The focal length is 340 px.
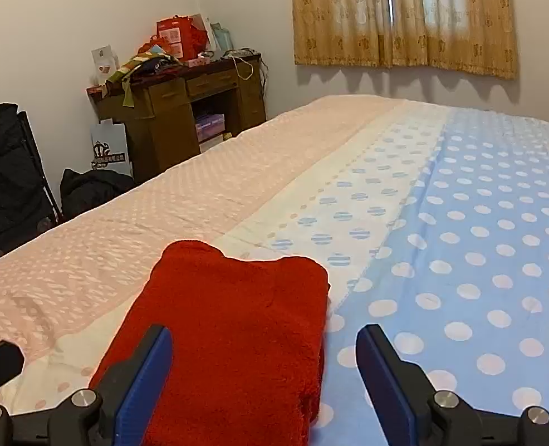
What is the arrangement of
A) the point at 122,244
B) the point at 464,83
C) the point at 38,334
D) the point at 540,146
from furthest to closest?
1. the point at 464,83
2. the point at 540,146
3. the point at 122,244
4. the point at 38,334

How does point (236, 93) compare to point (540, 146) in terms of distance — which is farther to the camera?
point (236, 93)

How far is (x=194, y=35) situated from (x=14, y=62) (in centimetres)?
128.4

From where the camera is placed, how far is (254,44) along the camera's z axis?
7.840ft

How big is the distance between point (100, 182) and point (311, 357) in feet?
5.982

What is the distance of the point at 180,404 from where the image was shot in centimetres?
21.1

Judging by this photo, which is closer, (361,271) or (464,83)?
(361,271)

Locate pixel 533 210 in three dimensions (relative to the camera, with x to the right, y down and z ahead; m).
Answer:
(0.455, -0.028, 0.476)

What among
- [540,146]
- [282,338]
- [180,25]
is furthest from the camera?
[180,25]

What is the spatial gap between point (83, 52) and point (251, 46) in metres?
1.263

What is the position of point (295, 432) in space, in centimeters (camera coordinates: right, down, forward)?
(1.4, 13.2, 18.9)

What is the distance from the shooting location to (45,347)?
31.0 centimetres

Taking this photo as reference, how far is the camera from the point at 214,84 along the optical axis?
2.049 meters

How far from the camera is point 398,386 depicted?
0.079m

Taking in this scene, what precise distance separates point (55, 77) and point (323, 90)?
1788 mm

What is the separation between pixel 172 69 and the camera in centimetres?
170.5

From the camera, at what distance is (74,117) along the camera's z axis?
1.779 metres

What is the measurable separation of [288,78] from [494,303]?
2.383 m

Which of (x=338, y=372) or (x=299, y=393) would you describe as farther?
(x=338, y=372)

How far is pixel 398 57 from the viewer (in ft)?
6.121

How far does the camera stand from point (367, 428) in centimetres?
22.4

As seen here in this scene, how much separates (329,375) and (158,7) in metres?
2.678

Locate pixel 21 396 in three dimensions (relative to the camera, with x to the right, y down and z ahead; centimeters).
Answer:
(-26.4, 17.8, 25.2)
